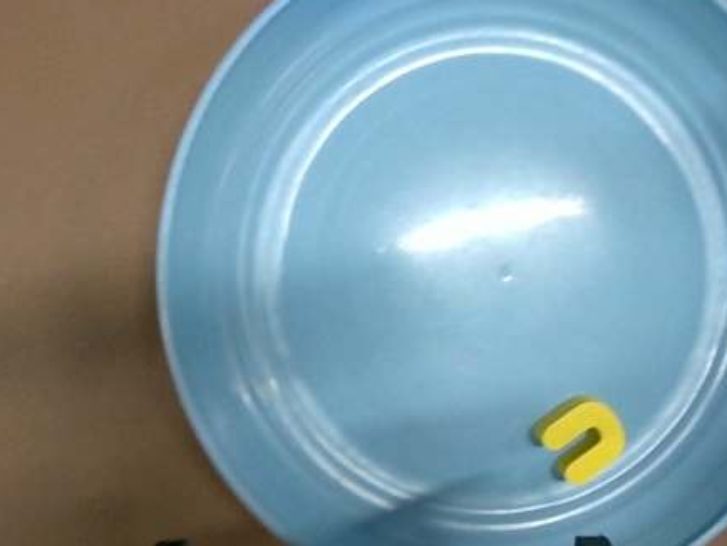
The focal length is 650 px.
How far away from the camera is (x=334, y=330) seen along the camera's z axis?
195 mm

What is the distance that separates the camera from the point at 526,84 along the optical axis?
19.9cm

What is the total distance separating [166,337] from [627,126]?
0.150m

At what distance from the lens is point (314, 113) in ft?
0.628

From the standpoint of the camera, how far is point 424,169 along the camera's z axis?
19.8 centimetres

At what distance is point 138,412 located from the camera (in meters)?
0.197

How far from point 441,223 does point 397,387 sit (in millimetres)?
52

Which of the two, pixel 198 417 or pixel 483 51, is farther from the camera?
pixel 483 51

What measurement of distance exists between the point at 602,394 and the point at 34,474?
0.569ft

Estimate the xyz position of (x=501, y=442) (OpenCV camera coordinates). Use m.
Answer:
(0.043, 0.054, 0.199)

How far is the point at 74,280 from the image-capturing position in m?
0.196

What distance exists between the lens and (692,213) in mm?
200

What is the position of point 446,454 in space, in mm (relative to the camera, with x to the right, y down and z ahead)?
(26, 57, 197)

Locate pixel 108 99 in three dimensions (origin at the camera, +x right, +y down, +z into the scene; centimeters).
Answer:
(-7.3, -5.0, 19.7)

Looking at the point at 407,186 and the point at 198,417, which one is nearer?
the point at 198,417

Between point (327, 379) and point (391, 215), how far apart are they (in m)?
0.053

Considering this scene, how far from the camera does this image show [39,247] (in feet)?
0.641

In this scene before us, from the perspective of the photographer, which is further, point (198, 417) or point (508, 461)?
point (508, 461)

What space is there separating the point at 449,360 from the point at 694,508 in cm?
8.8

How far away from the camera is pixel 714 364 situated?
199mm

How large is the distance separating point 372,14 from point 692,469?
0.169 meters
